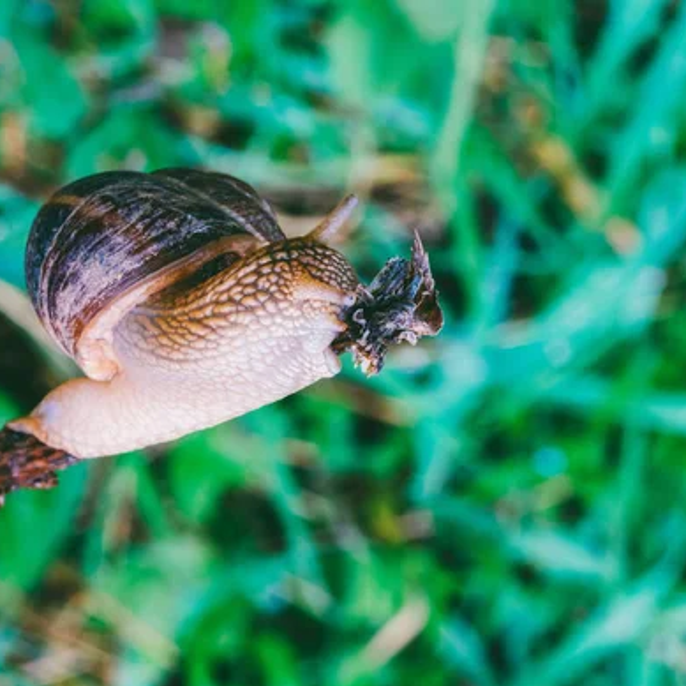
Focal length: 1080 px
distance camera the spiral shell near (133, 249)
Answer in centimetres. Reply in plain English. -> Measured from the camera, the spiral shell near (133, 249) is 12.1 centimetres away.
